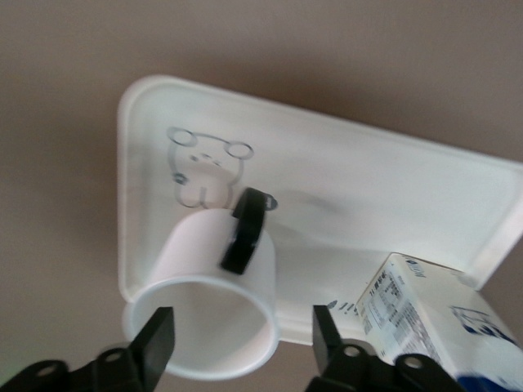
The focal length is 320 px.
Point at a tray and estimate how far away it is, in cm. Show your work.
Location: (358, 192)
Edges: (119, 181), (491, 273)
Span in the image = √((491 - 119)² + (273 - 181)²) = 383 px
True span ≈ 31.3 cm
Depth = focal length · true span / span in the image = 320 · 31.3 / 383 = 26.2 cm
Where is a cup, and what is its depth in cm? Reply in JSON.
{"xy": [213, 273], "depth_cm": 18.2}
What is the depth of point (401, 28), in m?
0.19
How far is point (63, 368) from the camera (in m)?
0.10
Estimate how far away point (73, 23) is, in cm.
19.5
